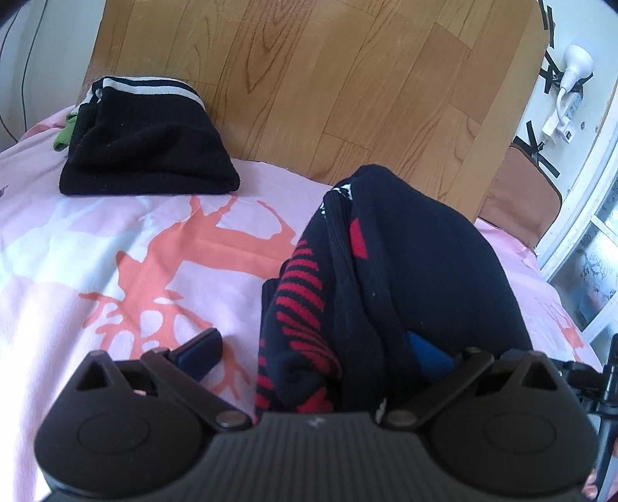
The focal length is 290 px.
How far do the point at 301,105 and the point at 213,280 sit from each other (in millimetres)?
327

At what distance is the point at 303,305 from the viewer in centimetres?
12.0

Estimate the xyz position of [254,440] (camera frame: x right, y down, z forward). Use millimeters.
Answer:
(-13, 38, 52)

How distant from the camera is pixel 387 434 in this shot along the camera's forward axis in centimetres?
5.3

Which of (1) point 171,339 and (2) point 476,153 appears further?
(2) point 476,153

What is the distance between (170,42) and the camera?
0.925 ft

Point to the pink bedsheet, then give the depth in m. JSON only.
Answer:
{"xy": [115, 239], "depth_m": 0.169}

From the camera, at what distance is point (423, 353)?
0.109 metres

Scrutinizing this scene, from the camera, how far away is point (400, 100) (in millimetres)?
397

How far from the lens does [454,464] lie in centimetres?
4.1

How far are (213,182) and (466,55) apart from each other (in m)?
0.470

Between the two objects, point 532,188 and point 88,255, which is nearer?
point 88,255

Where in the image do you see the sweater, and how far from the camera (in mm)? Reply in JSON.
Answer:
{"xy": [386, 278], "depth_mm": 124}

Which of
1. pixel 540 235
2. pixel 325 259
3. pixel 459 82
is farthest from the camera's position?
pixel 540 235

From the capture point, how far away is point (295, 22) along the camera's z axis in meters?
0.301

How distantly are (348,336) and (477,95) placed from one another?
1.724ft

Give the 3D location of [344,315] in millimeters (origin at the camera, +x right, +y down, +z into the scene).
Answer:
(13, 22, 116)

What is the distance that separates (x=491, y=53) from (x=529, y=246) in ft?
1.758

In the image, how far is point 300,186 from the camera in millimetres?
396

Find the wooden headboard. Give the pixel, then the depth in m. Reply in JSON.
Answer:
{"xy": [309, 77], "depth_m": 0.361}
